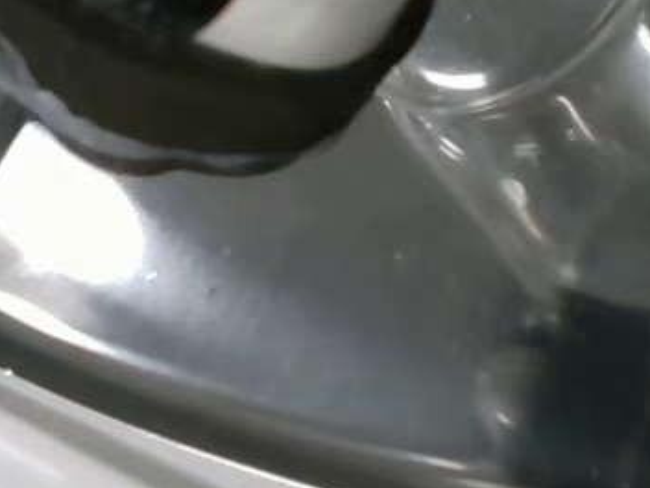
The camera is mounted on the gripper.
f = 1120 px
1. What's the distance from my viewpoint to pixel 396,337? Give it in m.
0.13
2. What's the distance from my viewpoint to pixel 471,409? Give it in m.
0.12
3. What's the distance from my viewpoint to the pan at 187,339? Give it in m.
0.15
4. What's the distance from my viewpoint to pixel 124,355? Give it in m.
0.16
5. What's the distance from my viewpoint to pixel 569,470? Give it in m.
0.11
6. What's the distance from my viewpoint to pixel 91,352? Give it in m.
0.16
